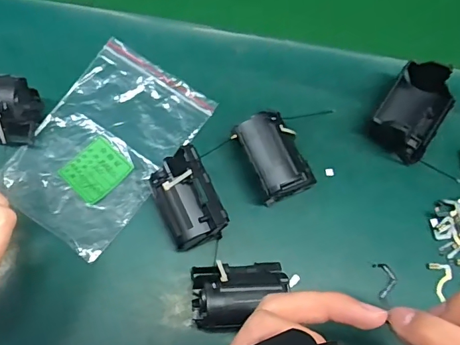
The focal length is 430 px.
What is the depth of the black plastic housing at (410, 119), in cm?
36.5
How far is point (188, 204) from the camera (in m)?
0.323
